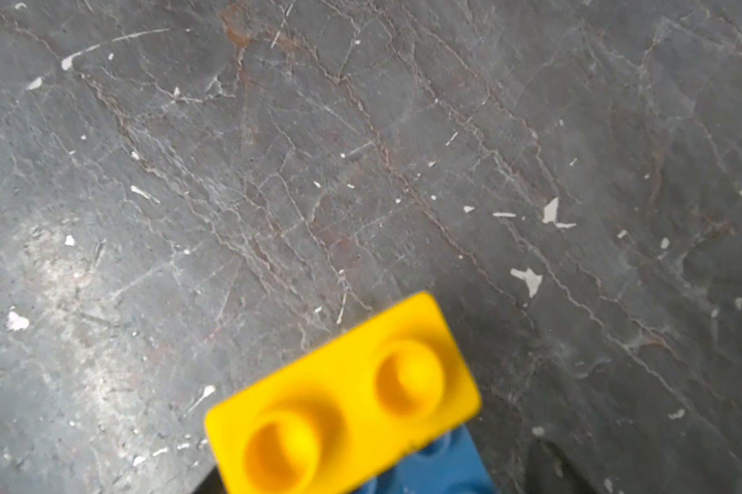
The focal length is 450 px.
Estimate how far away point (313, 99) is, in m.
0.163
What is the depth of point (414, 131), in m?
0.163
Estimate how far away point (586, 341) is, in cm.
15.3
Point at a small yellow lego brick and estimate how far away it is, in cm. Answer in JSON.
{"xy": [324, 425], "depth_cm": 5.3}
